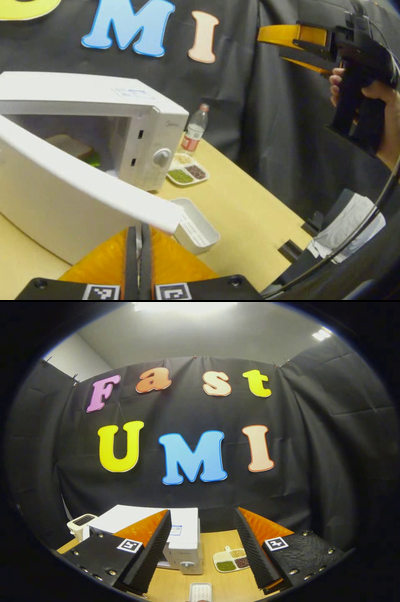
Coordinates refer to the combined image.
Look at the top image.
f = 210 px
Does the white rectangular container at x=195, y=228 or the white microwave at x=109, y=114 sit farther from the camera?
white rectangular container

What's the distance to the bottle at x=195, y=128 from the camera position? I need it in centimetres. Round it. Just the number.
78

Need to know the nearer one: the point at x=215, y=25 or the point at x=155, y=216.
point at x=155, y=216

